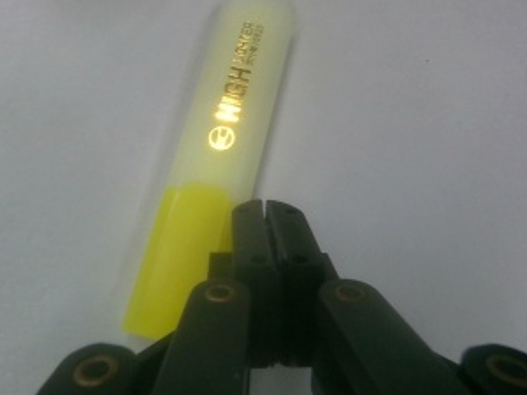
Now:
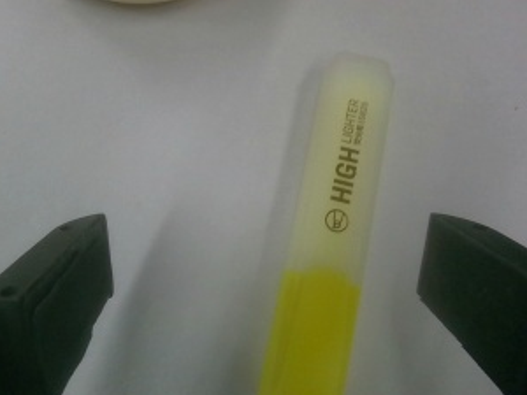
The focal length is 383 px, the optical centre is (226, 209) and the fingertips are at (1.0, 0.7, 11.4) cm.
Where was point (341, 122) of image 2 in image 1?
[234, 44]
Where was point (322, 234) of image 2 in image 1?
[204, 151]
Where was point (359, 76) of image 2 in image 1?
[257, 3]
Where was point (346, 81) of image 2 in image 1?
[244, 8]
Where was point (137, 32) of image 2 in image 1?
out of view
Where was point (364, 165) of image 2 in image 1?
[255, 88]
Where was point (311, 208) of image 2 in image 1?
[196, 125]
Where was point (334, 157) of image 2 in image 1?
[223, 77]
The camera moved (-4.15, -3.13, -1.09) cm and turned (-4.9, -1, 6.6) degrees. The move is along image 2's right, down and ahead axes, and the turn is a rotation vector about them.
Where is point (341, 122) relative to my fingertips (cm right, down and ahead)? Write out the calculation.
Same point in image 1: (234, 44)
Lens distortion: small
With the camera's turn undone = (234, 44) rotated by (4.9, 1, -6.6) degrees = (219, 3)
Disparity in x = 219 - 341 = -122 px
Pixels from centre = 219 - 226 = -7 px
Depth = (focal length * move right - pixels from centre * move ahead) / disparity = (383 * (-4.15) - (-7) * (-1.09)) / (-122) = (-1589.45 - 7.63) / (-122) = -1597.08 / (-122) = 13.1 cm
Right of the camera = (x - centre x) * depth / focal length = (341 - 226) * 13.1 / 383 = 3.9 cm
Down from the camera = (y - centre y) * depth / focal length = (122 - 209) * 13.1 / 383 = -3.0 cm
From the fingertips = (right, down, depth) - fingertips = (3.9, -3.0, 13.1) - (1.0, 0.7, 11.4) = (2.9, -3.7, 1.7) cm
Between the fingers? no
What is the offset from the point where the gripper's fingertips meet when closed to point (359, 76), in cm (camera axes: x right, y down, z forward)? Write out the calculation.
Same point in image 1: (257, 3)
Lens distortion: small
With the camera's turn undone = (257, 3) rotated by (4.9, 1, -6.6) degrees = (238, -44)
Disparity in x = 238 - 359 = -121 px
Pixels from centre = 238 - 226 = 12 px
Depth = (focal length * move right - pixels from centre * move ahead) / disparity = (383 * (-4.15) - 12 * (-1.09)) / (-121) = (-1589.45 - (-13.08)) / (-121) = -1576.37 / (-121) = 13.0 cm
Right of the camera = (x - centre x) * depth / focal length = (359 - 226) * 13.0 / 383 = 4.5 cm
Down from the camera = (y - centre y) * depth / focal length = (76 - 209) * 13.0 / 383 = -4.5 cm
From the fingertips = (right, down, depth) - fingertips = (4.5, -4.5, 13.0) - (1.0, 0.7, 11.4) = (3.5, -5.2, 1.6) cm
Between the fingers? no
